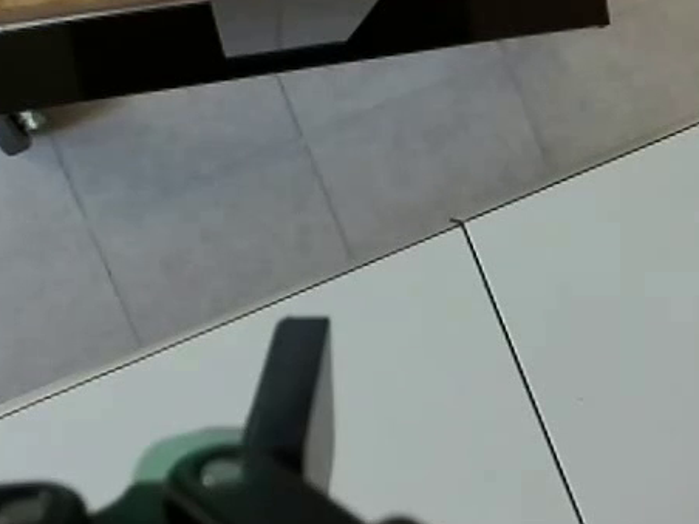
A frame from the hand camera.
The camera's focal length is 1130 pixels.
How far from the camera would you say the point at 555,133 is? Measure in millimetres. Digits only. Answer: 1210
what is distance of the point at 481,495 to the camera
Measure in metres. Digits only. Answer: 0.459
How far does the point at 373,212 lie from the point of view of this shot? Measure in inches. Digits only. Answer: 47.1
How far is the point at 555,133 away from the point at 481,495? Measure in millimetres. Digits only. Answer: 805
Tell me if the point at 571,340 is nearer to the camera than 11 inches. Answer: no
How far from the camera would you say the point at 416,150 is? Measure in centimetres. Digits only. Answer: 119.6
